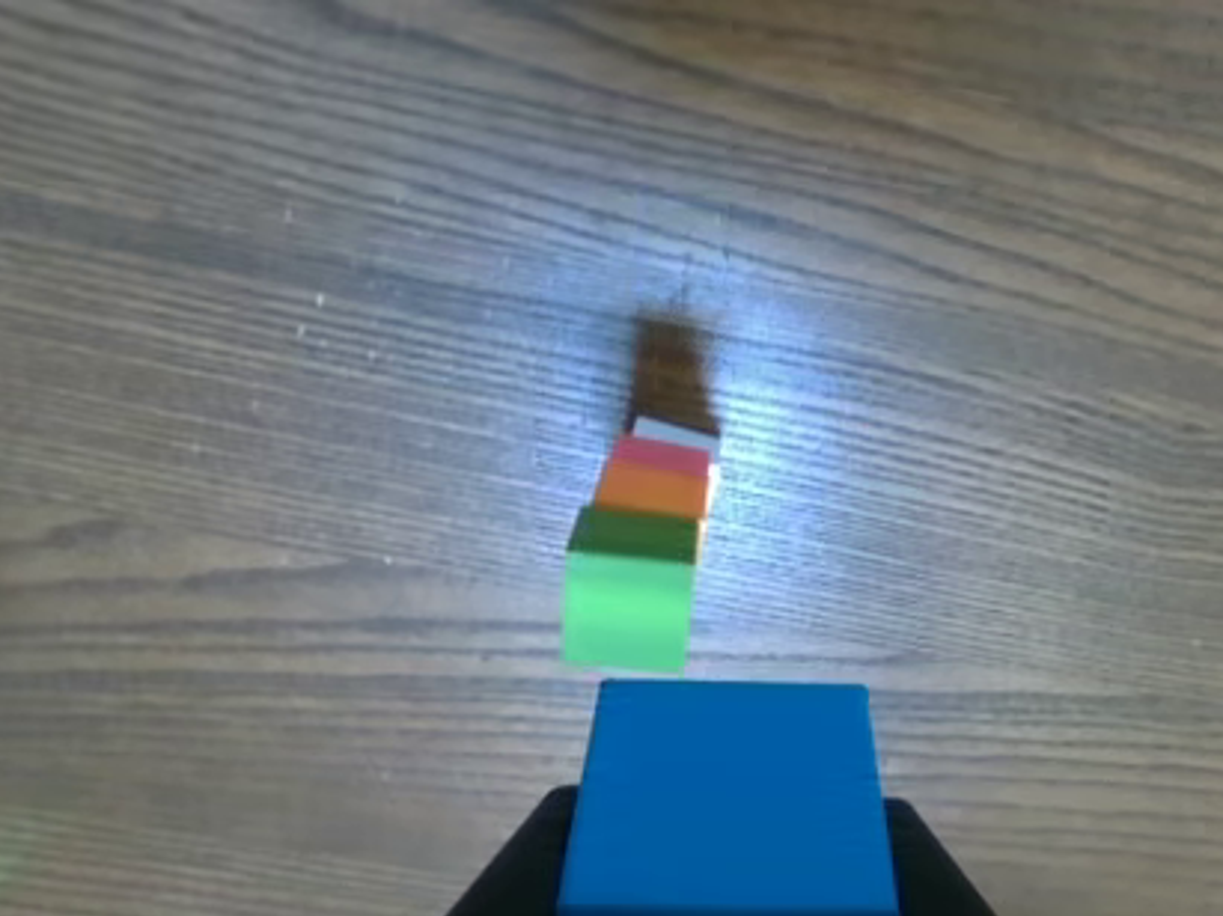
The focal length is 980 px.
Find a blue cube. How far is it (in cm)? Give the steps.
Pixel: (730, 890)
Edge pixels: (563, 875), (891, 875)
Size in the image = 891 - 563 = 328 px
Actual size ≈ 2.5 cm
Depth = focal length · actual size / size in the image = 980 · 2.5 / 328 = 7.5 cm
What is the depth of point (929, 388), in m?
0.28
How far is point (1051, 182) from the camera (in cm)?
26.1
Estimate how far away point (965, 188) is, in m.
0.26
